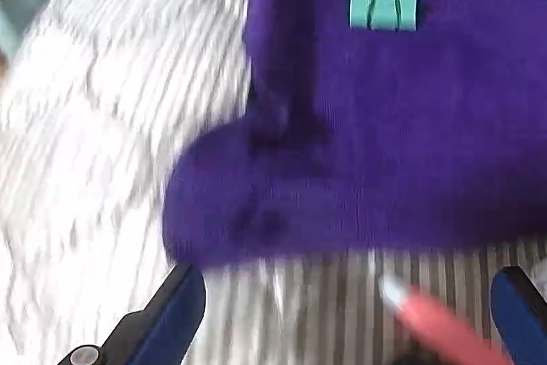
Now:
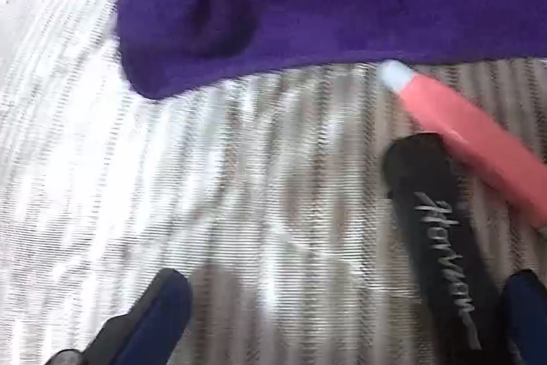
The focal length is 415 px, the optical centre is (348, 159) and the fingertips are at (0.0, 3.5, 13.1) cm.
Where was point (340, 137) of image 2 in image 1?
[357, 320]
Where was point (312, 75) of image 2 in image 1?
[333, 259]
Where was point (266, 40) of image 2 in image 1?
[296, 239]
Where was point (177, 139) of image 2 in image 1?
[219, 312]
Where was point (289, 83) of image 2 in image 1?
[313, 267]
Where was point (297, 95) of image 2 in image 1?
[320, 281]
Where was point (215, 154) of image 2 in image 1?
[253, 330]
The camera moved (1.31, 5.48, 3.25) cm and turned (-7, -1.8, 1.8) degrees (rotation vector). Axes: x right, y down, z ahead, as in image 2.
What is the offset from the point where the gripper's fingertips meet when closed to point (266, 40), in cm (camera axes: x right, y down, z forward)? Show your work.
Same point in image 1: (296, 239)
Lens distortion: small
Without the rotation = (296, 239) rotated by (7, 1.8, -1.8) degrees = (312, 189)
Shift in y = 189 − 40 = 149 px
Pixels from centre = 189 − 159 = 30 px
Depth = (focal length × move down − pixels from centre × move ahead) ÷ shift = (415 × 5.48 − 30 × 3.25) ÷ 149 = (2274.2 − 97.5) ÷ 149 = 2176.7 ÷ 149 = 14.6 cm
Right of the camera ≈ -3.0 cm
Down from the camera ≈ -4.4 cm
Offset = (right, down, depth) − fingertips = (-3.0, -4.4, 14.6) − (0.0, 3.5, 13.1) = (-3.0, -7.9, 1.5) cm
Between the fingers? no
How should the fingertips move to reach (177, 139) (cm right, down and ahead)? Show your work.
Same point in image 1: (219, 312)
Lens distortion: too large to triangulate
Depth by eye ≈ 13.9 cm
Right of the camera ≈ -6.1 cm
Down from the camera ≈ -0.7 cm
Offset = (right, down, depth) − fingertips = (-6.1, -0.7, 13.9) − (0.0, 3.5, 13.1) = (-6.1, -4.2, 0.8) cm
Between the fingers? no
